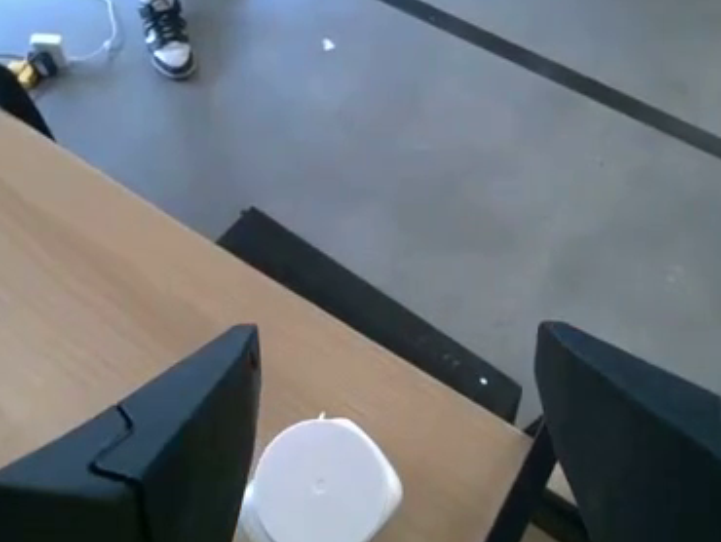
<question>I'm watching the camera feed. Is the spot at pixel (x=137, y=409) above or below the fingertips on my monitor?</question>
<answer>below</answer>
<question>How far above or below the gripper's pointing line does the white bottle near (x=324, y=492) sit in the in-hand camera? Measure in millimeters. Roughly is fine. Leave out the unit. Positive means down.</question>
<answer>76</answer>
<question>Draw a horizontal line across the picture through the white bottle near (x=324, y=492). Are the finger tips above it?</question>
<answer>yes</answer>
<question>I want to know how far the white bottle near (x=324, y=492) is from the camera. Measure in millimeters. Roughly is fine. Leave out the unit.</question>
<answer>181</answer>
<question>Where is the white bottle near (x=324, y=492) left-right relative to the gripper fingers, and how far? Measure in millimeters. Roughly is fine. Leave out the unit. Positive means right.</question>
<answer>-18</answer>
